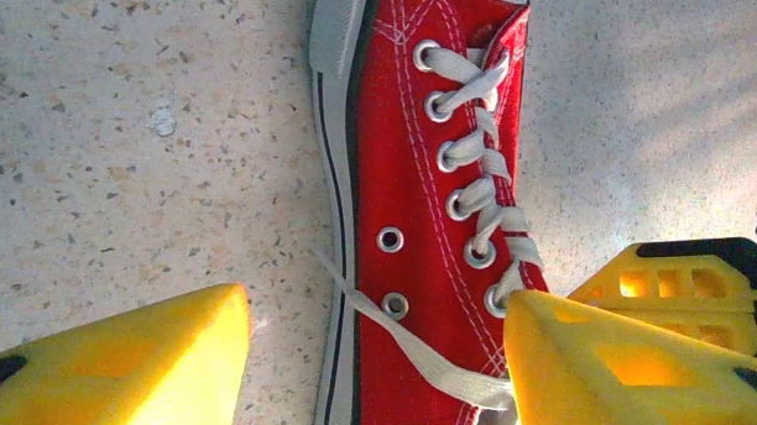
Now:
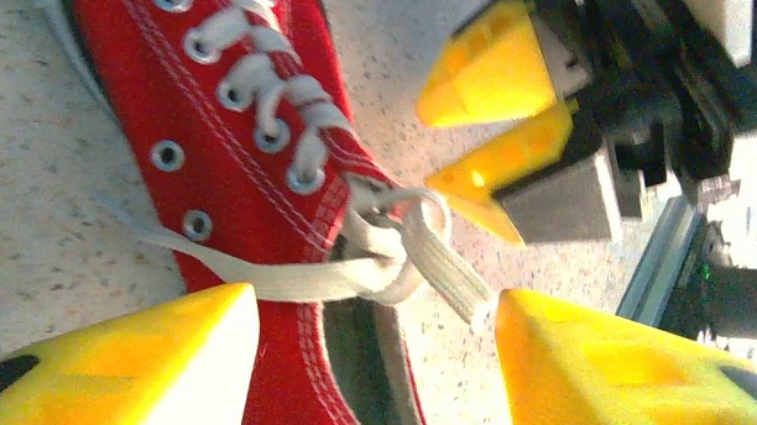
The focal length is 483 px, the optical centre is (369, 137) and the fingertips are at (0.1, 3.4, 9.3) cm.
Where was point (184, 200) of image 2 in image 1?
[392, 281]
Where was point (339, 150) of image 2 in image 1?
[531, 285]
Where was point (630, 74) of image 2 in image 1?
out of view
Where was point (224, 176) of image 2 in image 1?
[431, 272]
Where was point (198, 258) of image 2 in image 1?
[391, 334]
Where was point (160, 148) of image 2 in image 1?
[385, 232]
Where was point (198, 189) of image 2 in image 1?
[406, 276]
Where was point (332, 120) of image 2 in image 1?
[530, 256]
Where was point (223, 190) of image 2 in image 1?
[426, 284]
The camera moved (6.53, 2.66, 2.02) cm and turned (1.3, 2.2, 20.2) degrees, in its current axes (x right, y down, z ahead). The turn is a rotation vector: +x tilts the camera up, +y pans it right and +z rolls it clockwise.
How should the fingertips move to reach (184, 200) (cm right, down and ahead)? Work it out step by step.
Match in image 1: (392, 281)
Lens distortion: small
Corrected for the turn = (392, 281) rotated by (-1.3, -2.2, -20.2) degrees = (424, 279)
Disparity in x = 424 - 184 = 240 px
Pixels from centre = 424 - 369 = 55 px
Depth = (focal length * move right - pixels from centre * move ahead) / disparity = (483 * 6.53 - 55 * 2.02) / 240 = (3153.99 - 111.1) / 240 = 3042.89 / 240 = 12.7 cm
Right of the camera = (x - centre x) * depth / focal length = (184 - 369) * 12.7 / 483 = -4.9 cm
Down from the camera = (y - centre y) * depth / focal length = (200 - 137) * 12.7 / 483 = 1.7 cm
Offset = (right, down, depth) - fingertips = (-4.9, 1.7, 12.7) - (0.1, 3.4, 9.3) = (-5.0, -1.7, 3.4) cm
Between the fingers? no
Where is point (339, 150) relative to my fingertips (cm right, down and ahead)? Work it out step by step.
Match in image 1: (531, 285)
Lens distortion: small
Corrected for the turn = (531, 285) rotated by (-1.3, -2.2, -20.2) degrees = (554, 233)
Disparity in x = 554 - 339 = 215 px
Pixels from centre = 554 - 369 = 185 px
Depth = (focal length * move right - pixels from centre * move ahead) / disparity = (483 * 6.53 - 185 * 2.02) / 215 = (3153.99 - 373.7) / 215 = 2780.29 / 215 = 12.9 cm
Right of the camera = (x - centre x) * depth / focal length = (339 - 369) * 12.9 / 483 = -0.8 cm
Down from the camera = (y - centre y) * depth / focal length = (150 - 137) * 12.9 / 483 = 0.3 cm
Offset = (right, down, depth) - fingertips = (-0.8, 0.3, 12.9) - (0.1, 3.4, 9.3) = (-0.9, -3.1, 3.6) cm
Between the fingers? no
